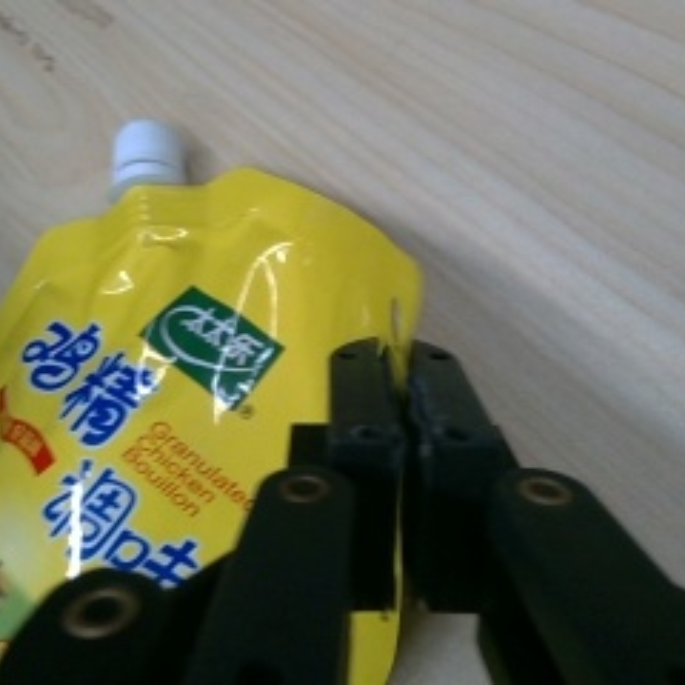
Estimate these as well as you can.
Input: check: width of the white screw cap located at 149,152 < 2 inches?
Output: Yes
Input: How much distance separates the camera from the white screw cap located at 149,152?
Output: Around 170 millimetres.
